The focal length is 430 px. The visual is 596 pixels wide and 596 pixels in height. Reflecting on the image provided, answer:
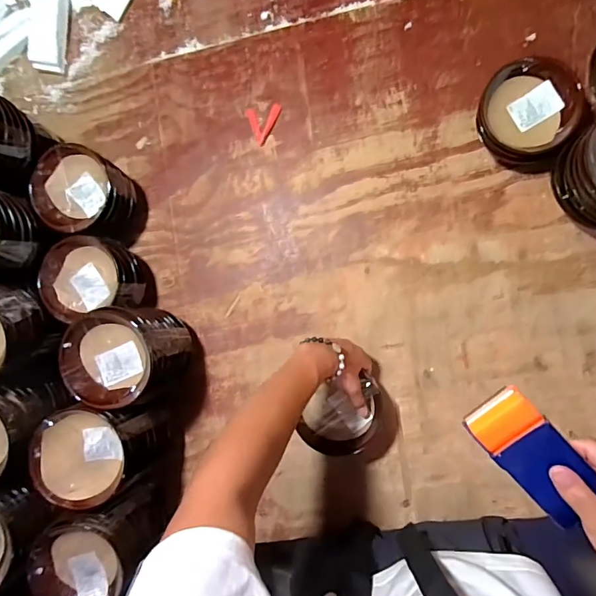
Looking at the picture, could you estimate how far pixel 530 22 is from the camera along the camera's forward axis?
0.72 metres

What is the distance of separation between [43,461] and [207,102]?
25.87 inches

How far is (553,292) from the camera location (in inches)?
27.80

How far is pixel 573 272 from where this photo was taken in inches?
27.62

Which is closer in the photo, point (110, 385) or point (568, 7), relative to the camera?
point (110, 385)

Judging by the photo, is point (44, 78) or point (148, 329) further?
point (44, 78)

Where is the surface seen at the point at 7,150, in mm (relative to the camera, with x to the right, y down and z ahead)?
(-433, -219, 639)

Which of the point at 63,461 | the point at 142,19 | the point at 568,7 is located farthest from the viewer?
the point at 142,19

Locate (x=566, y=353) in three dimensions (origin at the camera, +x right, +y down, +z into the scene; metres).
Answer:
(0.444, 0.091, 0.712)

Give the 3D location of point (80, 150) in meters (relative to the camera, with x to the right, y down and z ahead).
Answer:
(-0.355, -0.241, 0.699)

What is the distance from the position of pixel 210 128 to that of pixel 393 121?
1.092ft

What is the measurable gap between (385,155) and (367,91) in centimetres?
11.8

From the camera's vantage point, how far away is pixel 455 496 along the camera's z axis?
0.72 m

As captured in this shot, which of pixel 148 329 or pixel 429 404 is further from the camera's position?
pixel 429 404

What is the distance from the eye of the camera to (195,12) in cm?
81.0

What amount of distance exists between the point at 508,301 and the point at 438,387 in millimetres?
187

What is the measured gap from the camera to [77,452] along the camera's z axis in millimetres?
623

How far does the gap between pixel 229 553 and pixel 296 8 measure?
85.5 cm

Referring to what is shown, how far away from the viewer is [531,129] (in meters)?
0.67

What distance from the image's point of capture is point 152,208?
0.81 m

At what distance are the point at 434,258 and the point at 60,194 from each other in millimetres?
636

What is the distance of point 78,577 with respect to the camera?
62.7 cm

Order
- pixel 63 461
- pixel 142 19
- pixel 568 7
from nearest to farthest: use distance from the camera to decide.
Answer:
pixel 63 461 → pixel 568 7 → pixel 142 19
